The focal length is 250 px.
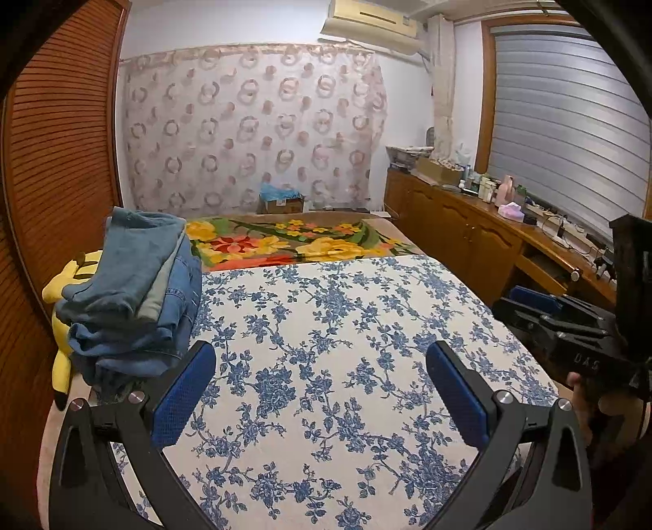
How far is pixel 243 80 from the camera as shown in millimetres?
1484

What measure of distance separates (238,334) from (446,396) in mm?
302

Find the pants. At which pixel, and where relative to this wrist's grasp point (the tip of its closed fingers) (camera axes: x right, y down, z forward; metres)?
(135, 294), offset (-0.196, -0.014, 0.085)

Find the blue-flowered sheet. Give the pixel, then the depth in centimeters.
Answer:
[346, 326], 36.6 centimeters

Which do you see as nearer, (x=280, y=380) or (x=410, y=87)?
(x=280, y=380)

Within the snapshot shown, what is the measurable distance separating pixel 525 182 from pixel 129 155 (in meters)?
3.10

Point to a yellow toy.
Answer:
(61, 285)

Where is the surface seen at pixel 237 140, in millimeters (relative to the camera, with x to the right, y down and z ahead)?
(-657, -1070, 1741)

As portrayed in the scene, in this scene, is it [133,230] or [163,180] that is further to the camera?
[163,180]

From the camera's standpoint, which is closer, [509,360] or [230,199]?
[509,360]

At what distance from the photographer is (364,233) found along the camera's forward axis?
4.529ft

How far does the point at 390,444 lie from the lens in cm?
21.4

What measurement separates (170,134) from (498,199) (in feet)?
8.26

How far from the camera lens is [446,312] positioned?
1.325 ft

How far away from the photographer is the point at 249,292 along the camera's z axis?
0.41 meters

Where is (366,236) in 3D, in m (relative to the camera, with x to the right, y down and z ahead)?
(0.253, -0.209, 1.347)

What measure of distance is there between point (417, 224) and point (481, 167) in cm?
75.0

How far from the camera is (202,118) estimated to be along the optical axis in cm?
155.9

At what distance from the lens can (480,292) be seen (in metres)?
1.35

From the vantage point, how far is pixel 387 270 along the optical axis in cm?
50.4
